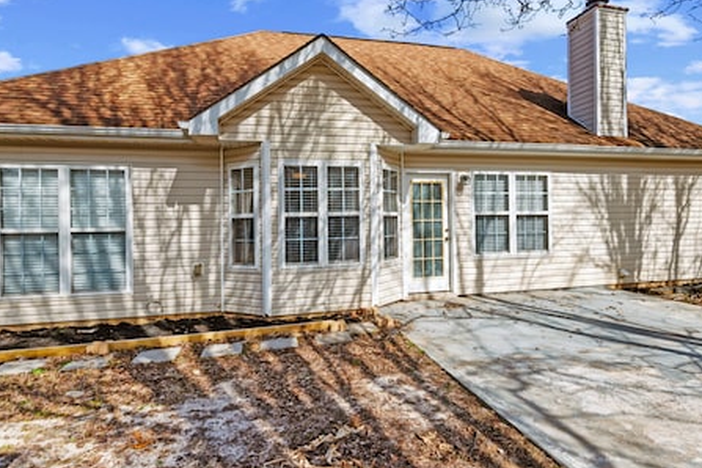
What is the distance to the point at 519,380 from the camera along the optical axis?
4.24m

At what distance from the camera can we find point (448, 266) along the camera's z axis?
8.35 metres

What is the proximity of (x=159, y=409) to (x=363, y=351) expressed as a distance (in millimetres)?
2305

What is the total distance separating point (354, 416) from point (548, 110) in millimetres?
9010

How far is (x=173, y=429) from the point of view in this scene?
11.6ft

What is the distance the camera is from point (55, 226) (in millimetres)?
6793

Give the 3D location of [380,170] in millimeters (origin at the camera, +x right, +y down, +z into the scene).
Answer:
(485, -995, 7289)

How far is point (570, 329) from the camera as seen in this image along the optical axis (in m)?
6.12

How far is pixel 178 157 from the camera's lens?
23.7 feet

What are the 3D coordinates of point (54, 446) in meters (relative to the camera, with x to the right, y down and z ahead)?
(-2.12, 1.53, 3.34)

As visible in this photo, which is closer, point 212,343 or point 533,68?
point 212,343

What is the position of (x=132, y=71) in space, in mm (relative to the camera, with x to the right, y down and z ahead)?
(-4057, -3020, 8920)

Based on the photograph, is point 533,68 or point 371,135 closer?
point 371,135

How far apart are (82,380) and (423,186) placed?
584 cm

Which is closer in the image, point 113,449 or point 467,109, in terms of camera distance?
point 113,449

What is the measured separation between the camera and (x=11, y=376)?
4867 millimetres

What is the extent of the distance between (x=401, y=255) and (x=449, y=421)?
15.1 ft

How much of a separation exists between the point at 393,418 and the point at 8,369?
4.25m

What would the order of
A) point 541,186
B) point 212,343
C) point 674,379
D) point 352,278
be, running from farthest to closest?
point 541,186 → point 352,278 → point 212,343 → point 674,379

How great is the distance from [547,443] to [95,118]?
6.95 m

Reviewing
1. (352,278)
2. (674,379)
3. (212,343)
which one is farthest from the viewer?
(352,278)

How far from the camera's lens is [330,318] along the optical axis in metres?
6.87

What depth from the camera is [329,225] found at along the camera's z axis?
6.99 m
